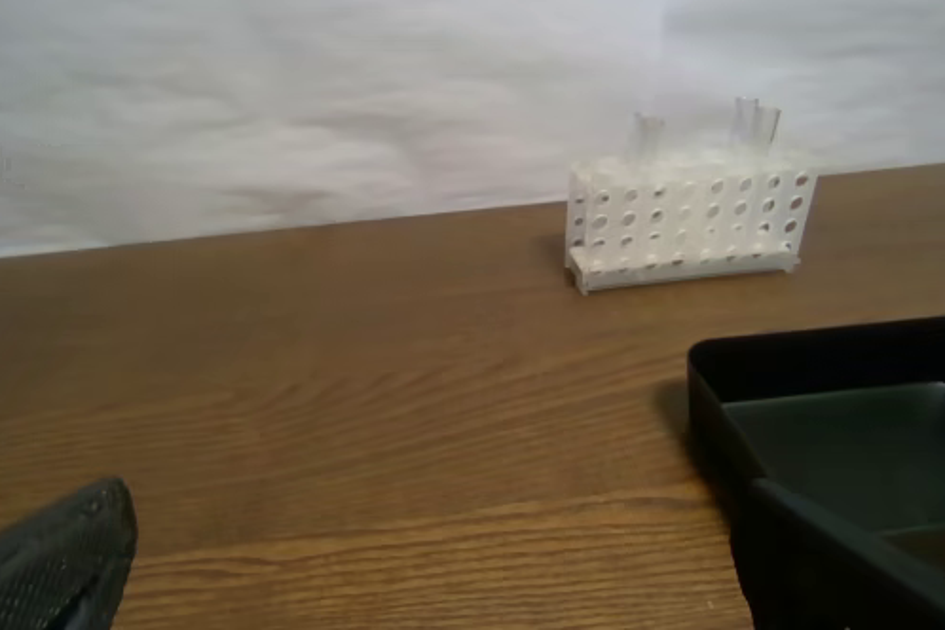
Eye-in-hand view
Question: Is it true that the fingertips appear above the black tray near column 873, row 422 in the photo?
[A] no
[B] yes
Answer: A

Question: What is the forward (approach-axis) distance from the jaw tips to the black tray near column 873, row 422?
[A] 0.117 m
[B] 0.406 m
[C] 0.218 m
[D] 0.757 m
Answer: C

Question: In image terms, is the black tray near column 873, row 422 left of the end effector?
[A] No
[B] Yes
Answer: A

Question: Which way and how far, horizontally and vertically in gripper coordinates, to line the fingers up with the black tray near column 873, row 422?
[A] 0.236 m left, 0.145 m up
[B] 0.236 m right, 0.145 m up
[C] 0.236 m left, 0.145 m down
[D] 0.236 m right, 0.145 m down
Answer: D

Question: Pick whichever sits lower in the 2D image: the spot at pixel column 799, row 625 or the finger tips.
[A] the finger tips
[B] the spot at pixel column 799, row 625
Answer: B

